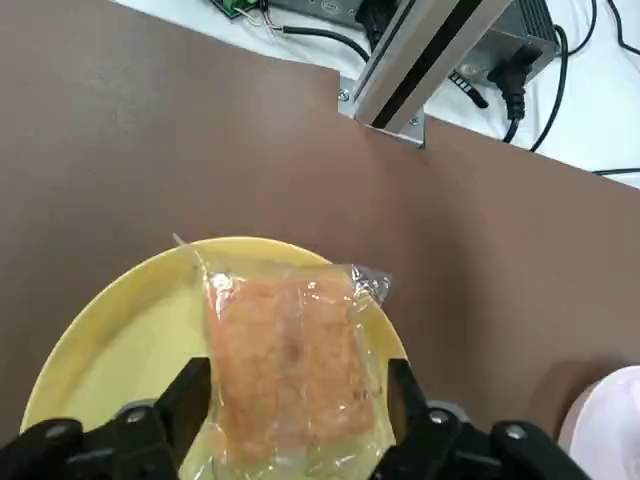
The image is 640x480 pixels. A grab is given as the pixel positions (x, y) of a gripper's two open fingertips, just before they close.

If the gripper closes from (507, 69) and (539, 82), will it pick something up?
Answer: No

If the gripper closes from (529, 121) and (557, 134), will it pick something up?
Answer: Yes

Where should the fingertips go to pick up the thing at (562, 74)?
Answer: [[528, 101], [559, 116]]

